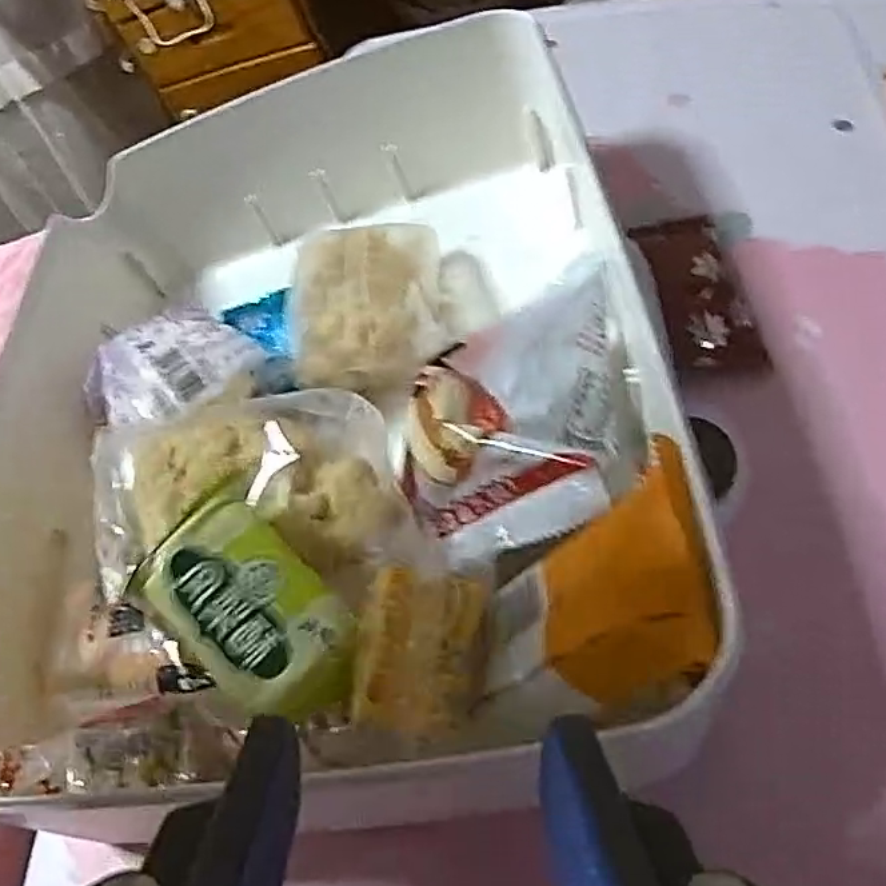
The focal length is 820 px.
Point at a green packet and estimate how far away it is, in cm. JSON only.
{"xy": [240, 603], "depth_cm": 21.7}
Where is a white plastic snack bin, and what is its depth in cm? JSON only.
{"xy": [449, 127], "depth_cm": 36.3}
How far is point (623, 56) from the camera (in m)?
0.42
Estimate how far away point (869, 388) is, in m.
0.26
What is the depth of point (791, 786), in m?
0.21
